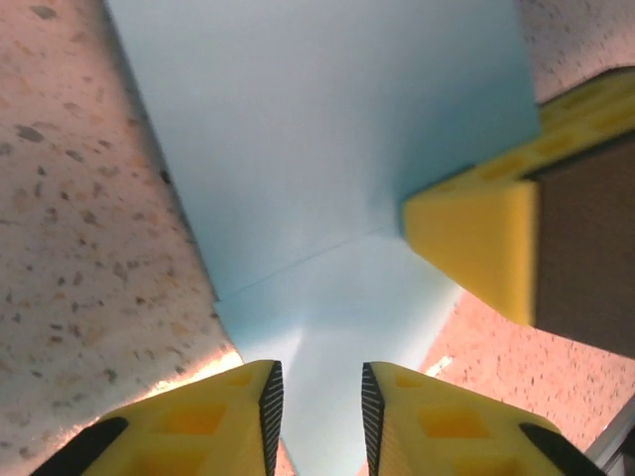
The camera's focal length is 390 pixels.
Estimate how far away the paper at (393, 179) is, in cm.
10.9
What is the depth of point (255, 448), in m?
0.070
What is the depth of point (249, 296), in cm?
11.4
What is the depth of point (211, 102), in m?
0.100
